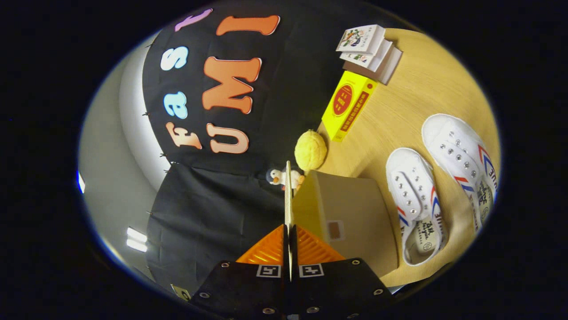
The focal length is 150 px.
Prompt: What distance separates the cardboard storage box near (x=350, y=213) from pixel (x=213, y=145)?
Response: 1091 millimetres

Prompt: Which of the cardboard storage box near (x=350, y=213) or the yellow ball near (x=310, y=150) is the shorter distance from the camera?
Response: the cardboard storage box

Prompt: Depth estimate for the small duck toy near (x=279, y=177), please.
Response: 811 millimetres

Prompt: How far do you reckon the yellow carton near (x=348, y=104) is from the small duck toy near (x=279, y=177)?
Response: 559 millimetres

